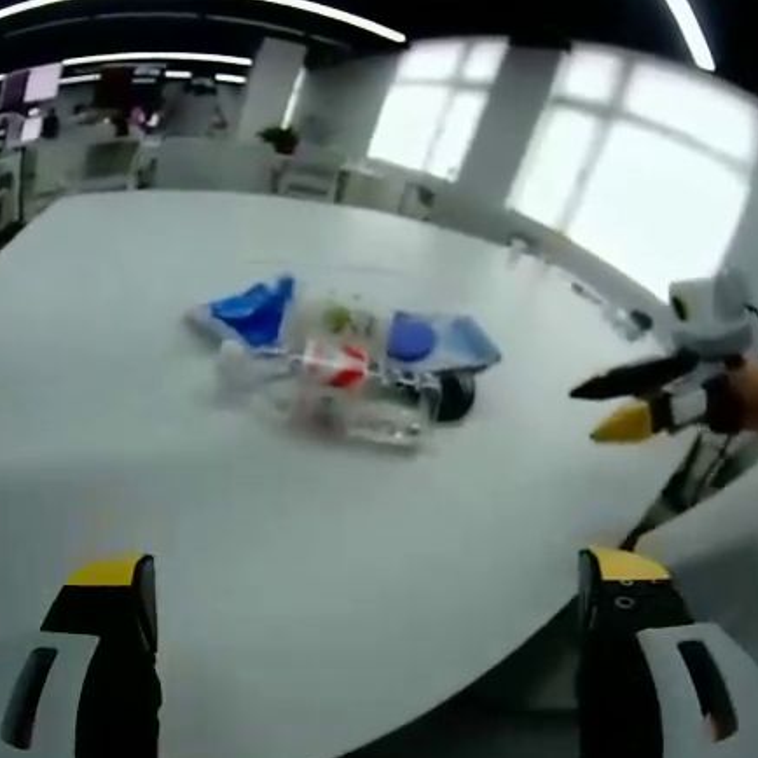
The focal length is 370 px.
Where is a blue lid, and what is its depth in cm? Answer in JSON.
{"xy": [411, 336], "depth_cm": 38.2}
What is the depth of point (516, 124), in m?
2.231
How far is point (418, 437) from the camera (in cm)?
30.9
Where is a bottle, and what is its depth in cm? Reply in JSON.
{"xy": [325, 388], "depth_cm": 26.7}
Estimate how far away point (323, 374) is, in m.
0.267
